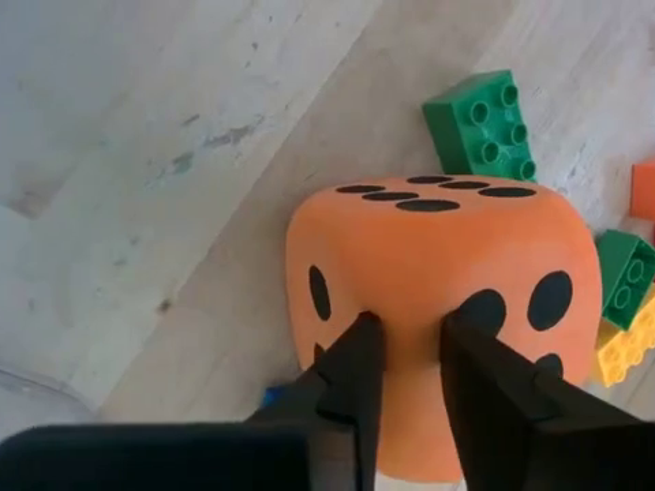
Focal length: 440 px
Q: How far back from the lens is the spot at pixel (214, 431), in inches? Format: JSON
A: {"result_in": 1.4}
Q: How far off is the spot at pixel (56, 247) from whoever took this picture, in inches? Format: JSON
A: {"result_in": 5.5}
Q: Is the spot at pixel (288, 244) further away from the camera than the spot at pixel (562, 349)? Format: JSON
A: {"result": true}
